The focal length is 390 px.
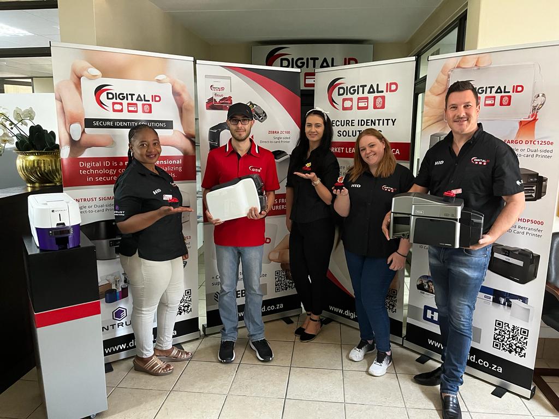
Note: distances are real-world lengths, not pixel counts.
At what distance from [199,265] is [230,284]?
2.36m

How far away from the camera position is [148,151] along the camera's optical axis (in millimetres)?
2221

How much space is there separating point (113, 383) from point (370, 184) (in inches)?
78.9

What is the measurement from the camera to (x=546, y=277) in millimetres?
2303

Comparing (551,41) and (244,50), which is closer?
(551,41)

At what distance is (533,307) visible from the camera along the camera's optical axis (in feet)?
7.30

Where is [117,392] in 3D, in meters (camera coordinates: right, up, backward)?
(-0.96, -1.09, -2.32)

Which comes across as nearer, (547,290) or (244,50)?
(547,290)

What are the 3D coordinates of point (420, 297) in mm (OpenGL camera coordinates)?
(957, -600, -2666)

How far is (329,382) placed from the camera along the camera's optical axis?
2422 mm

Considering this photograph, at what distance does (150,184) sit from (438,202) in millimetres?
1545

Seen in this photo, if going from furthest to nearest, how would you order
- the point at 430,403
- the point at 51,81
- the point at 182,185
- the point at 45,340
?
the point at 51,81, the point at 182,185, the point at 430,403, the point at 45,340

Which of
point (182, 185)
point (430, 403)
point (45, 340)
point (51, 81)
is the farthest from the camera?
point (51, 81)

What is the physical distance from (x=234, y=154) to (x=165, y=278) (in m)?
0.88

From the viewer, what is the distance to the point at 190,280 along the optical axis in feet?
9.34

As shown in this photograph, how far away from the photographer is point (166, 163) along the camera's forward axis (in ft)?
8.62

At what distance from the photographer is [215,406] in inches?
86.4

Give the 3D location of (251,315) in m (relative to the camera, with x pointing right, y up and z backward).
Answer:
(-0.19, -0.73, -2.69)

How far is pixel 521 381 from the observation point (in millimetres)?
2301

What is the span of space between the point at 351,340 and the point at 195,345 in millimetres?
1161

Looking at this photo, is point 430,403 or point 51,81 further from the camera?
point 51,81

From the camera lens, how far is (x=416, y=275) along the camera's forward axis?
8.71 feet

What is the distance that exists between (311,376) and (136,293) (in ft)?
3.97
